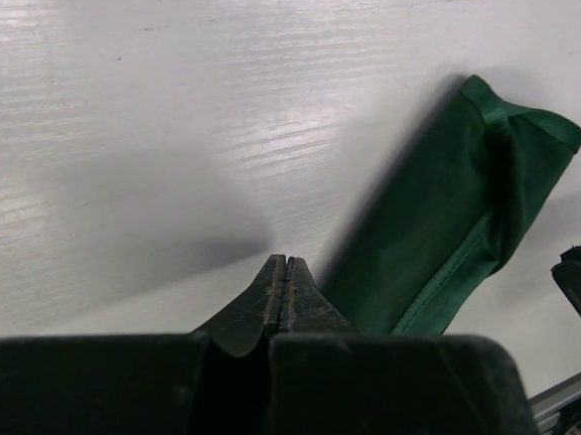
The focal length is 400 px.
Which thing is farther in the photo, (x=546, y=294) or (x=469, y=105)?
(x=546, y=294)

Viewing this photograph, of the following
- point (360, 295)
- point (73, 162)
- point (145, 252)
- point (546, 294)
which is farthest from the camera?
point (546, 294)

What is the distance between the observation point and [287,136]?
14.2 cm

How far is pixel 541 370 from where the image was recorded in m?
0.320

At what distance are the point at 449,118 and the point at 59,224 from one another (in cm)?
14.7

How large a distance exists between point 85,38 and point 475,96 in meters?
0.137

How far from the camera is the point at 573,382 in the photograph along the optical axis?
0.356m

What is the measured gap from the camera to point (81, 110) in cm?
11.5

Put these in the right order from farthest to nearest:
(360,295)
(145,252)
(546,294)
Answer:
(546,294), (360,295), (145,252)

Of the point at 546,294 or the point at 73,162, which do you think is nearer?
the point at 73,162

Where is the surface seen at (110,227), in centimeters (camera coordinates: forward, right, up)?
(13.3, -6.0, -0.3)

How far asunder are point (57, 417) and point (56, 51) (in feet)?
0.350

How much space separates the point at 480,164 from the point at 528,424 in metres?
0.156

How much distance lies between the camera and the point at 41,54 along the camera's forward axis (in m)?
0.106

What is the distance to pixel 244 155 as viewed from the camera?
139mm

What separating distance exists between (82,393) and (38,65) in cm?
10.6

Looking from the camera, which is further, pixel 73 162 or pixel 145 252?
pixel 145 252

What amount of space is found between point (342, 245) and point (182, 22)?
0.107 meters

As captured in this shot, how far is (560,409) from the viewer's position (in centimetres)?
38.1

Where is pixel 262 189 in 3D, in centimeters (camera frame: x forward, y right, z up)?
(14.8, -1.0, 1.0)

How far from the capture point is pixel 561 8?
0.162 meters

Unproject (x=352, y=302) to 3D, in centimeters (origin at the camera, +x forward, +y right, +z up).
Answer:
(17.6, 2.8, -3.8)

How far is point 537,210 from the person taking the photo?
180 millimetres
